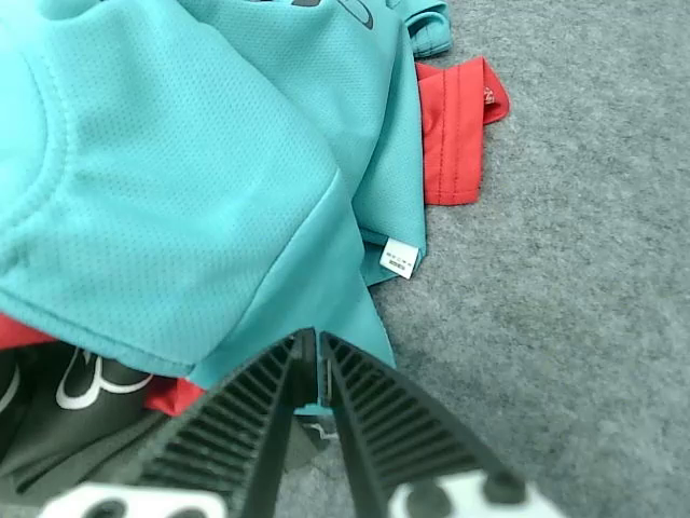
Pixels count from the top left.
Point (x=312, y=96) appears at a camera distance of 7.1 inches.
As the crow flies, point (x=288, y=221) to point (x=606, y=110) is 8.0 inches.
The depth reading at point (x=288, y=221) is 5.0 inches.
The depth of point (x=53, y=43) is 4.4 inches.
